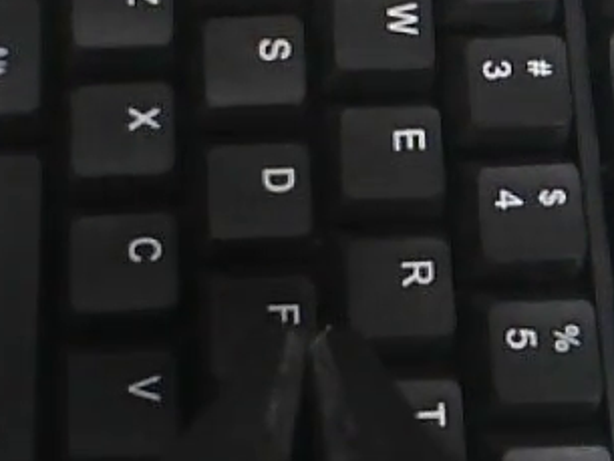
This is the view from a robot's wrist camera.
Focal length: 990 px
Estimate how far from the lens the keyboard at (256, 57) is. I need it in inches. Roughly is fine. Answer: 6 inches
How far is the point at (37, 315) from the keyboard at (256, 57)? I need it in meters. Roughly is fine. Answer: 0.05 meters
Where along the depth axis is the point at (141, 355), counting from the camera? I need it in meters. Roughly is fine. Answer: 0.14 meters
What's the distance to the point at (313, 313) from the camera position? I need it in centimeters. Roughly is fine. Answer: 14 centimeters
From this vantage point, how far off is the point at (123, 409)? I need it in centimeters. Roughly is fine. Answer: 14 centimeters
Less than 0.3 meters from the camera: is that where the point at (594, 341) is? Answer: Yes
